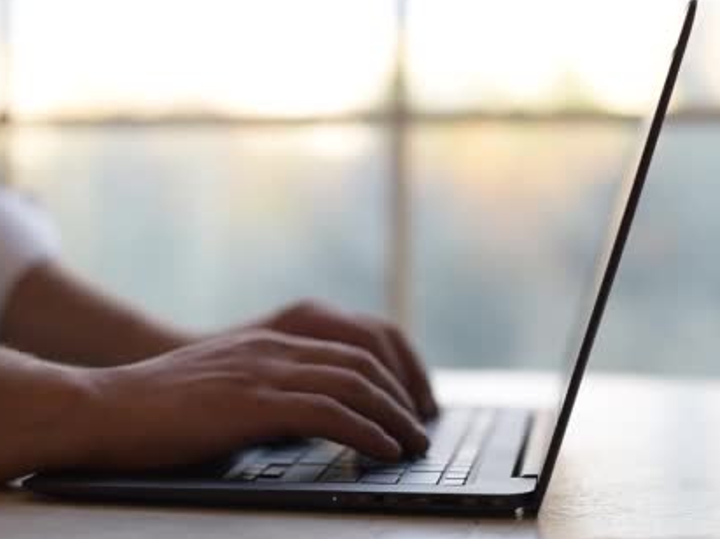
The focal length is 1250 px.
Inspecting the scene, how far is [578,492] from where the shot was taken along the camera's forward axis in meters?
0.73

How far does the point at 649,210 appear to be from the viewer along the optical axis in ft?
7.24

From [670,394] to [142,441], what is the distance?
663 mm

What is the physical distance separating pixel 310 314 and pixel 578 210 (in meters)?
1.30

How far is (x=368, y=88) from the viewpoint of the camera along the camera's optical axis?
2.25m

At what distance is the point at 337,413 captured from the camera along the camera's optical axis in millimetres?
722

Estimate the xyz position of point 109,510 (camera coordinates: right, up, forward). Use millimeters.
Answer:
(-132, -127, 658)

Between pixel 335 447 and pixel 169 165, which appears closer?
pixel 335 447

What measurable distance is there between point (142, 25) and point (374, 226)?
22.3 inches

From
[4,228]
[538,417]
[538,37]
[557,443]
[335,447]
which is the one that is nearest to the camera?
[557,443]

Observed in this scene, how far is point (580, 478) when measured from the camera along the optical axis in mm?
780

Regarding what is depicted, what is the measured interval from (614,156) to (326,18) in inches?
22.5

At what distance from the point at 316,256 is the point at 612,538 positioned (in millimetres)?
1745

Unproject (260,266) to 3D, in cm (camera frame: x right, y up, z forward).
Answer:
(-19, 1, 237)

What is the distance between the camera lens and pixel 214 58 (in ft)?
7.48

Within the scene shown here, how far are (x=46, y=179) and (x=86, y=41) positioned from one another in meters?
0.28

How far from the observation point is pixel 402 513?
25.6 inches

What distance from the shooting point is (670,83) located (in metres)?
0.61

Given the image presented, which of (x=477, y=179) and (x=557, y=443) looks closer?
(x=557, y=443)

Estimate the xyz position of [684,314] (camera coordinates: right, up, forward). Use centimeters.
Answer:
(58, -8, 223)

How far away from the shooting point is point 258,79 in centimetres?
228

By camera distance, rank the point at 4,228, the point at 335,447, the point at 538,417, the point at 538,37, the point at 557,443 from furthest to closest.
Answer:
the point at 538,37 → the point at 4,228 → the point at 538,417 → the point at 335,447 → the point at 557,443

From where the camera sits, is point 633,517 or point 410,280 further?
point 410,280
